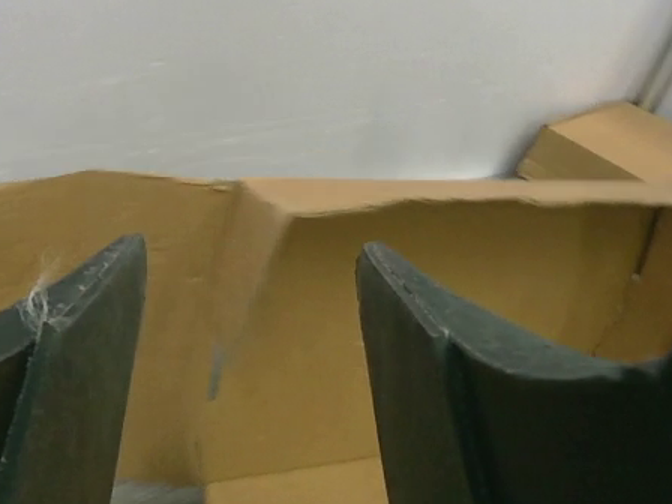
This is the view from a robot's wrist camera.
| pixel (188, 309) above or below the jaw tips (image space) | below |
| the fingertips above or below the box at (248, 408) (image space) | above |
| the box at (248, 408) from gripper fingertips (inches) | 7.2 |
